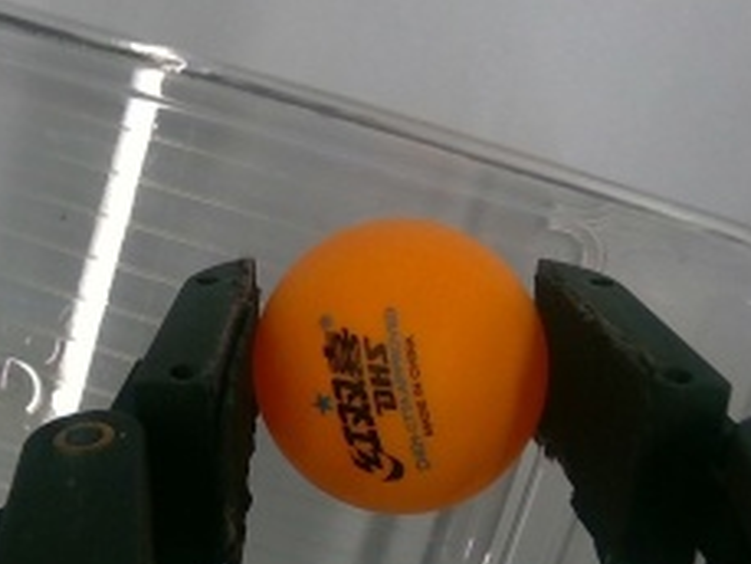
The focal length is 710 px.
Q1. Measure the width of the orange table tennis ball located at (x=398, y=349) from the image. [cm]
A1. 3.4 cm

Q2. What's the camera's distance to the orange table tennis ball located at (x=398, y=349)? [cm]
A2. 7.6 cm

